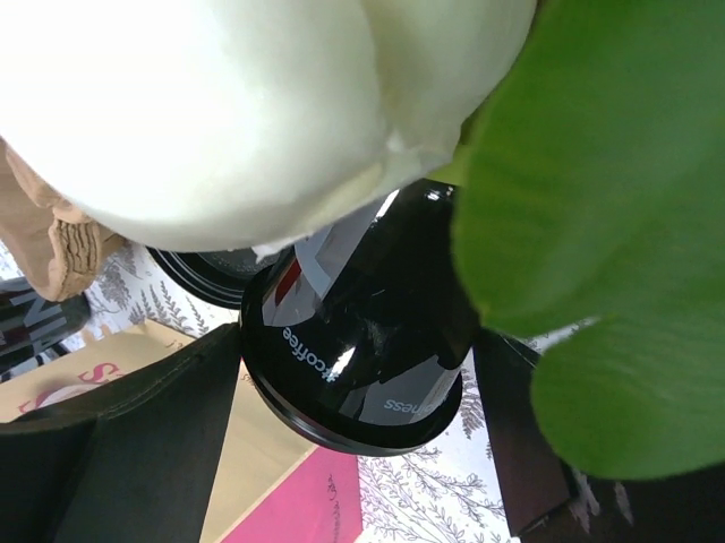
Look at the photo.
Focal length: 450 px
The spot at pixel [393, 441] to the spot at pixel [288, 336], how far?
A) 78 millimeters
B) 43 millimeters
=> B)
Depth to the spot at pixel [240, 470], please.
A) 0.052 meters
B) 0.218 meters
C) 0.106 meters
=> B)
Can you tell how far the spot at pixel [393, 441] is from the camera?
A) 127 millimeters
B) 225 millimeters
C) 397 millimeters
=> A)
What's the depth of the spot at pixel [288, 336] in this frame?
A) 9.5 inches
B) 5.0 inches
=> B)
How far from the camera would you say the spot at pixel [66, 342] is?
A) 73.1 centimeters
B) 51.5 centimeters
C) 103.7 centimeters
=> B)
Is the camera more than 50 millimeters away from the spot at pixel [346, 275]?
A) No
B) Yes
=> B)
